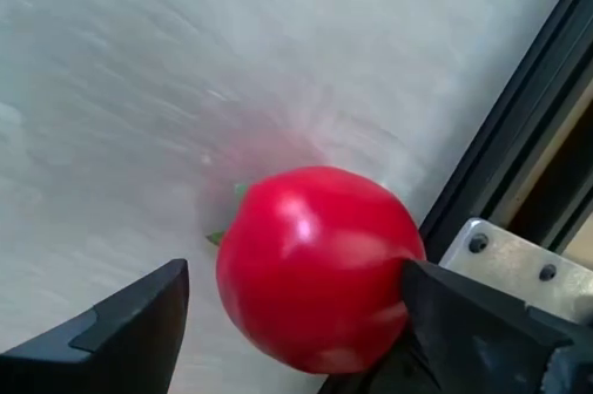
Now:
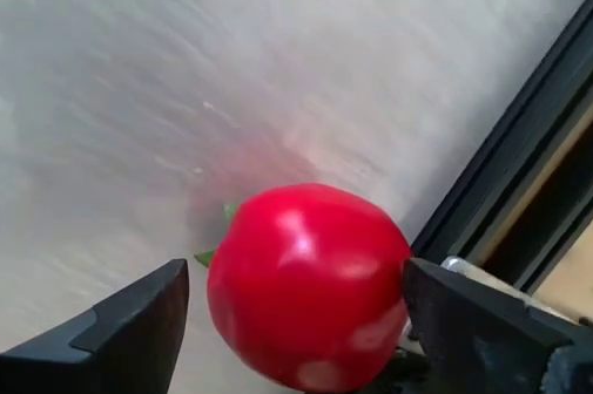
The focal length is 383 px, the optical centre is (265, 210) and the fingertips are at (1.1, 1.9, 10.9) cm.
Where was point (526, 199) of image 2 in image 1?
[547, 156]
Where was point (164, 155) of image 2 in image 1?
[174, 145]
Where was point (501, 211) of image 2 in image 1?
[521, 170]
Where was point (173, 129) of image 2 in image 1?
[180, 119]
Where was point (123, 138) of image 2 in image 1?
[131, 132]
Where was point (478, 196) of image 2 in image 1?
[498, 153]
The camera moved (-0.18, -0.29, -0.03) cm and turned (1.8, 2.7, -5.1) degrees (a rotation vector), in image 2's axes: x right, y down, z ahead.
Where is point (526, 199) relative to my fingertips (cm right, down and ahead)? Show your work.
Same point in image 1: (547, 156)
Lens distortion: small
Without the rotation = (547, 156) rotated by (-1.8, -2.7, 5.1) degrees = (522, 193)
Parallax in y = 193 - 199 = -6 px, too small to triangulate
Depth by eye ~ 18.6 cm
Right of the camera ~ 12.9 cm
Down from the camera ~ -0.5 cm
Offset = (right, down, depth) - fingertips = (12.9, -0.5, 18.6) - (1.1, 1.9, 10.9) = (11.8, -2.4, 7.7) cm
Between the fingers? no
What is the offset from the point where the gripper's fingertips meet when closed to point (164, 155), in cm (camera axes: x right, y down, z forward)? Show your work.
Same point in image 1: (174, 145)
Lens distortion: small
Without the rotation = (174, 145) rotated by (-1.8, -2.7, 5.1) degrees = (161, 148)
Parallax in y = 148 - 155 = -7 px, too small to triangulate
Depth by eye ~ 14.2 cm
Right of the camera = (x - centre x) * depth / focal length = (164 - 265) * 14.2 / 383 = -3.7 cm
Down from the camera = (y - centre y) * depth / focal length = (155 - 210) * 14.2 / 383 = -2.0 cm
Offset = (right, down, depth) - fingertips = (-3.7, -2.0, 14.2) - (1.1, 1.9, 10.9) = (-4.8, -3.9, 3.3) cm
Between the fingers? no
